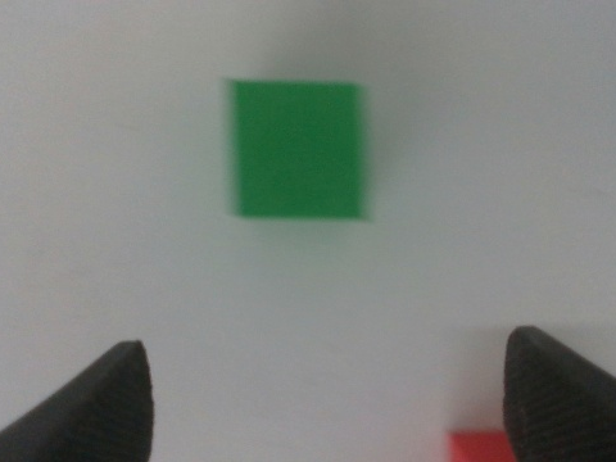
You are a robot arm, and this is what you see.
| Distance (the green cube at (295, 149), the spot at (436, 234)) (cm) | 9.3 |
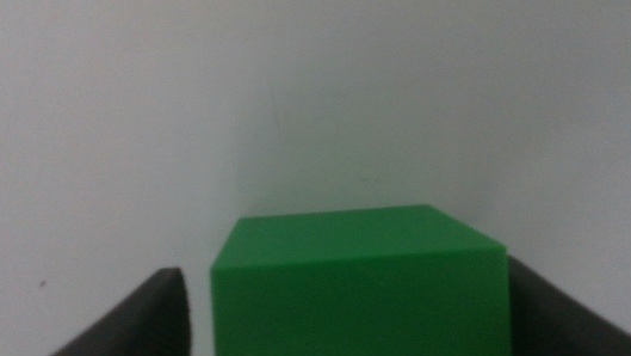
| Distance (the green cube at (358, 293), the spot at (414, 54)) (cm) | 8.1 |
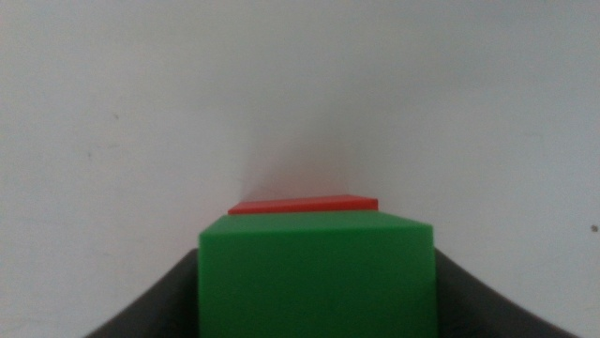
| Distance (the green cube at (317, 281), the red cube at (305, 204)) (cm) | 8.5 |
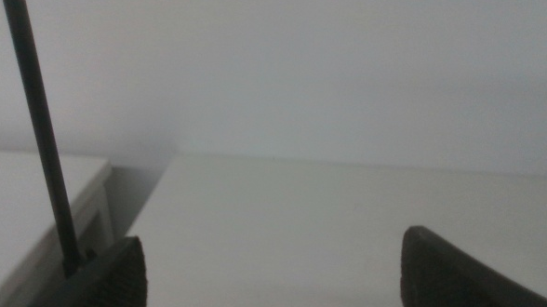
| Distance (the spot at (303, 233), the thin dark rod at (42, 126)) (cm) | 32.6 |
